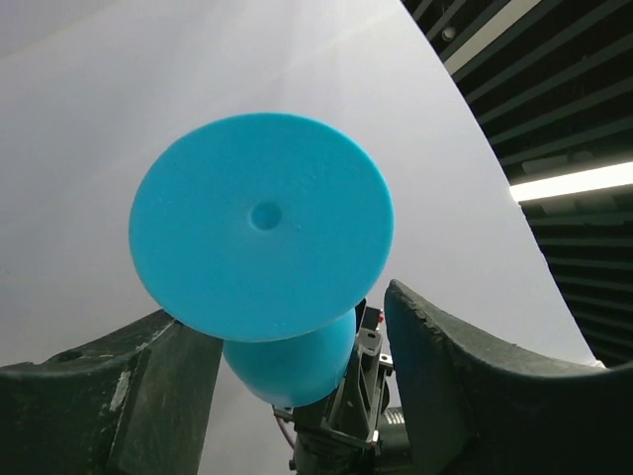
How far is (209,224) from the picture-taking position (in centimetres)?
9.8

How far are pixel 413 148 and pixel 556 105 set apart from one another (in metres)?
1.932

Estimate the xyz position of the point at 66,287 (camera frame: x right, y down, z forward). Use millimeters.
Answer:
(-384, 75, 609)

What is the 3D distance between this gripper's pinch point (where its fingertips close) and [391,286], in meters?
0.033

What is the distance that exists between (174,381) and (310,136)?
7.4cm

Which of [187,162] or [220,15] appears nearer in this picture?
[187,162]

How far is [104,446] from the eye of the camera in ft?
0.214

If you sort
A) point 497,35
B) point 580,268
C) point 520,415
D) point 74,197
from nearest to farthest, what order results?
point 520,415 < point 74,197 < point 497,35 < point 580,268

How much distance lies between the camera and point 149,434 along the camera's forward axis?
8.1 centimetres

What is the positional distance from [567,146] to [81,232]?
2444mm

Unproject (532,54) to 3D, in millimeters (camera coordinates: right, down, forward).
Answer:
(1207, -1000, 2067)

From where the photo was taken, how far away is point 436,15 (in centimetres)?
255.9

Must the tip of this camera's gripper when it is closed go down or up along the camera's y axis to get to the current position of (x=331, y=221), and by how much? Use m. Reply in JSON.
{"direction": "up", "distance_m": 0.024}

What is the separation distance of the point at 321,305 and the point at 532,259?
731mm

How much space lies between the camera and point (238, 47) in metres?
0.659

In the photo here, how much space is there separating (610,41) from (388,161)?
69.04 inches

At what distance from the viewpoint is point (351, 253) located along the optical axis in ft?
0.328

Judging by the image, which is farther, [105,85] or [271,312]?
[105,85]

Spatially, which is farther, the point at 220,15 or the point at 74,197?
the point at 220,15

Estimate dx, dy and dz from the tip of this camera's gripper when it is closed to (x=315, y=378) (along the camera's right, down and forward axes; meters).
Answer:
(0.005, 0.050, 0.045)

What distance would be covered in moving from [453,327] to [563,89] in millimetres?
2441

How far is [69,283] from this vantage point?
61.0 centimetres

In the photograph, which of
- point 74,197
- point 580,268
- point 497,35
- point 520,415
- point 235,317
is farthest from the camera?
point 580,268

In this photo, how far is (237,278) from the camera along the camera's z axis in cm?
9.4

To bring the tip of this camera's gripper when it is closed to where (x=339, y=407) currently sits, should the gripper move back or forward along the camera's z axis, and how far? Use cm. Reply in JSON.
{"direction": "forward", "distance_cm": 11.6}

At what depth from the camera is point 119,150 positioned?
2.063 ft

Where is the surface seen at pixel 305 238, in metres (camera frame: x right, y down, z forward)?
(-0.001, 0.000, 0.100)
